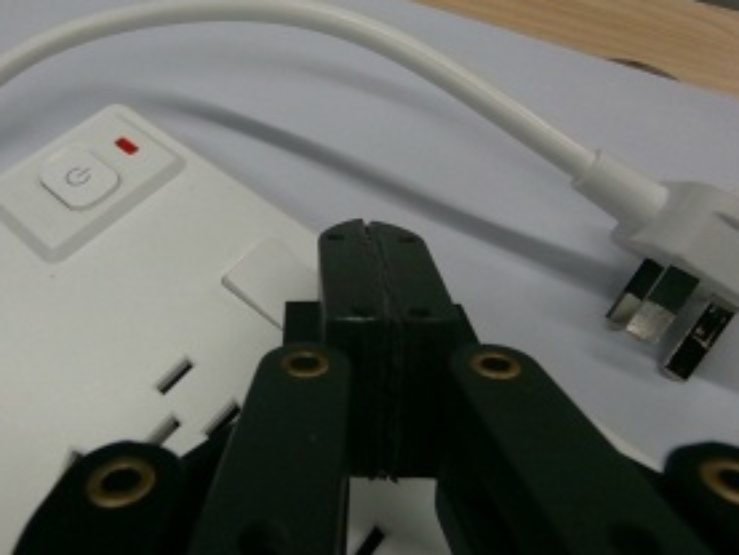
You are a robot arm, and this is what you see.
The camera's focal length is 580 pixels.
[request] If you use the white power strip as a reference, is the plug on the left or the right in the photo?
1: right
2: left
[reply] 1
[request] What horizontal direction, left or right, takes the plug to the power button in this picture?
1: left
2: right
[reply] 1
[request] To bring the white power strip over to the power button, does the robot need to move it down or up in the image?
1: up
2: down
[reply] 1
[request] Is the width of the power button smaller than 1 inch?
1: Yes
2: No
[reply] 1
